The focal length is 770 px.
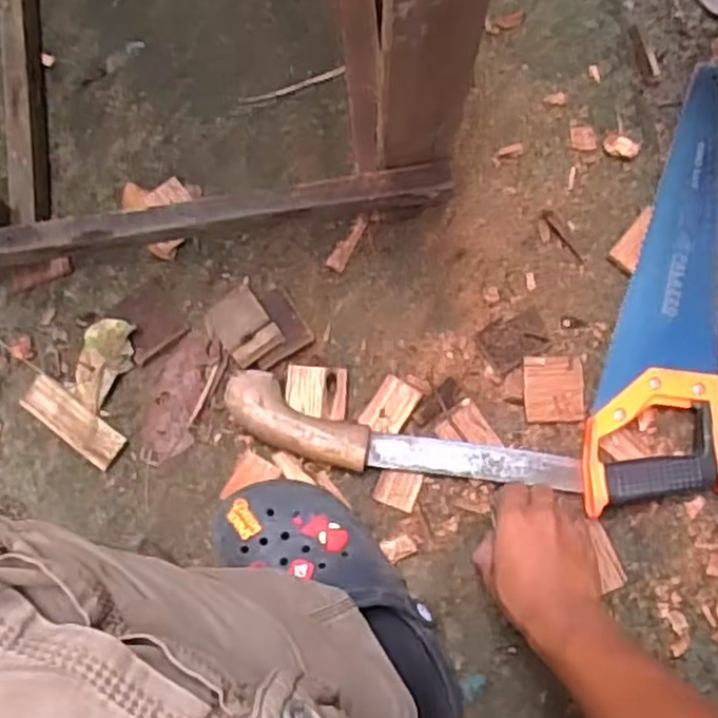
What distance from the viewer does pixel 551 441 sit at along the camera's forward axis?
0.680 metres

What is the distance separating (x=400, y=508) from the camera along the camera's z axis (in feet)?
2.192

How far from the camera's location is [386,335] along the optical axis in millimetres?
702

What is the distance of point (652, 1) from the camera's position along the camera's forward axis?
0.782m

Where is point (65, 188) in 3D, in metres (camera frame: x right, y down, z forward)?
(-0.281, -0.164, 0.740)

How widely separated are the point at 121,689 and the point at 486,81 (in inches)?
26.04

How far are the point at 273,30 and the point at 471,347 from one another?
1.214 ft

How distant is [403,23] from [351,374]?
1.029 feet

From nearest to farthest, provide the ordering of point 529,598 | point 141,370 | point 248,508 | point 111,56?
point 529,598 → point 248,508 → point 141,370 → point 111,56

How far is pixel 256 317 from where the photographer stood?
26.31 inches

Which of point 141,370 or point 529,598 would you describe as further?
point 141,370

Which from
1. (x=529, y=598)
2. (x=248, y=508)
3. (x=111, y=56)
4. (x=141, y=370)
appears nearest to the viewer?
(x=529, y=598)

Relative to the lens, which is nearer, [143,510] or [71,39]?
[143,510]

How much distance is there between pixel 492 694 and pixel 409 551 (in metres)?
0.132

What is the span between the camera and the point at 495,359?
26.98 inches

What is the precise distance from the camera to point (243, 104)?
75.2 cm

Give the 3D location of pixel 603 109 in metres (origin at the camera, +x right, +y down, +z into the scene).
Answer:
(0.234, -0.239, 0.745)

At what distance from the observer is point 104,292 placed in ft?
2.327

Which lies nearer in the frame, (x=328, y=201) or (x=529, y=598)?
(x=529, y=598)

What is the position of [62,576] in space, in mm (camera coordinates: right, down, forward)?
(-101, 74, 262)

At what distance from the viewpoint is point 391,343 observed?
70.0 cm

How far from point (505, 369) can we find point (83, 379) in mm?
376

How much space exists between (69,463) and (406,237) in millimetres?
366
